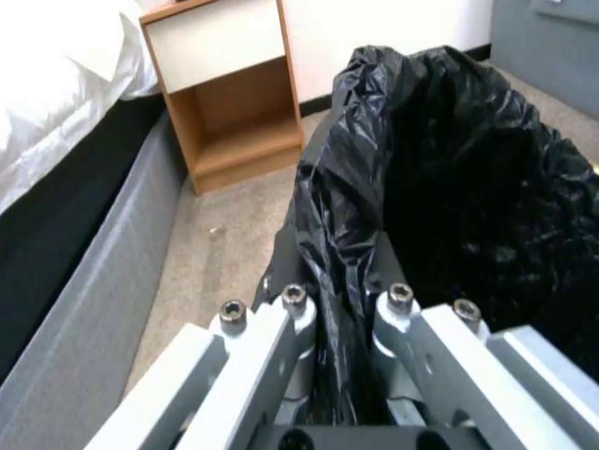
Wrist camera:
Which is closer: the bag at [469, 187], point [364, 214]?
point [364, 214]
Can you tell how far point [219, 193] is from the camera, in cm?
105.5 centimetres
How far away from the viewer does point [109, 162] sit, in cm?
74.9 centimetres
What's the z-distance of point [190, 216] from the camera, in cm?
99.7 centimetres
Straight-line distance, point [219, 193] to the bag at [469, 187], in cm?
94.3 centimetres
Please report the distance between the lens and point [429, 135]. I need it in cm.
17.5 centimetres
